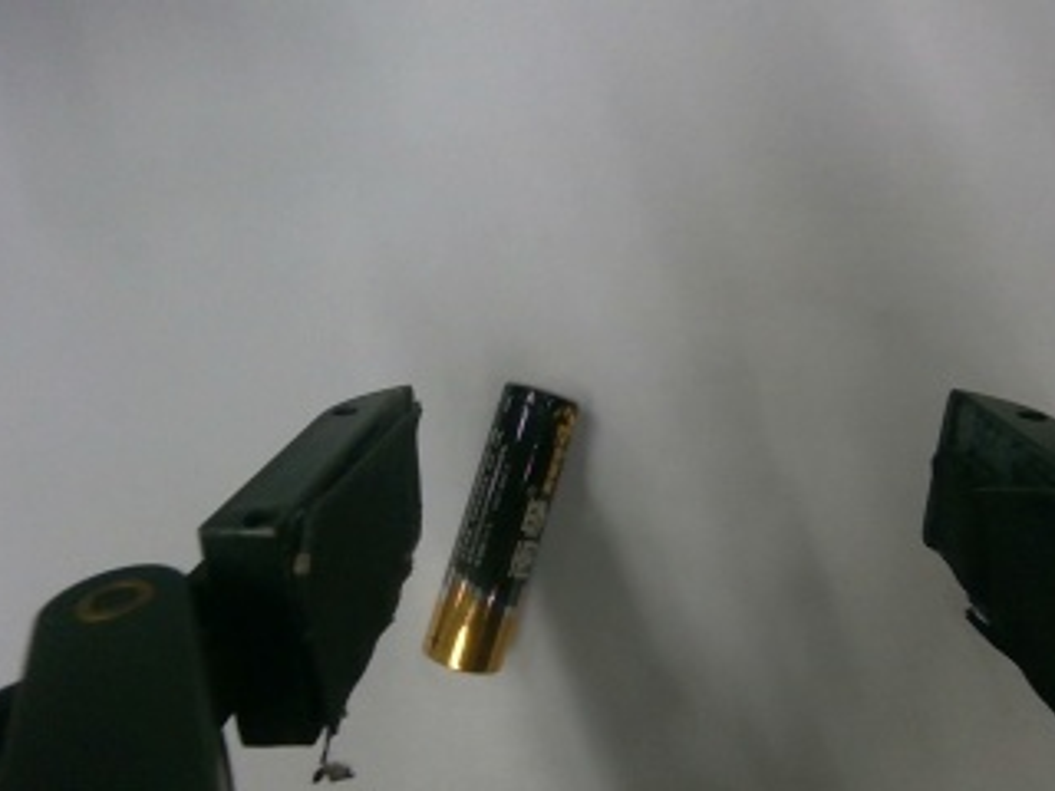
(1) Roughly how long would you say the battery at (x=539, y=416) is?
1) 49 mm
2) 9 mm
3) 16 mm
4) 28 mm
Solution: 1
